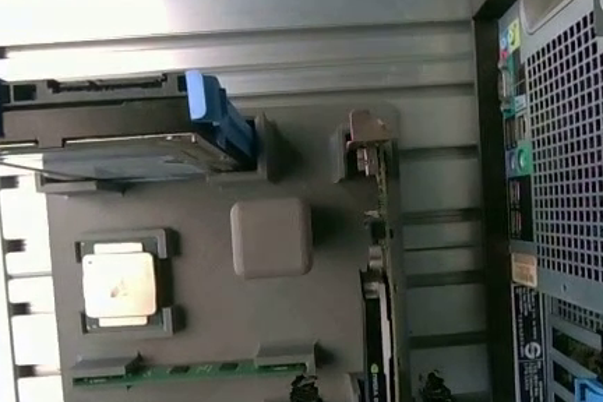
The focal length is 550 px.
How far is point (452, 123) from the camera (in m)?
0.347
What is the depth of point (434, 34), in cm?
34.5
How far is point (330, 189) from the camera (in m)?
0.343
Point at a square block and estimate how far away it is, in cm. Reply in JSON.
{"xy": [271, 229], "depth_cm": 20.2}
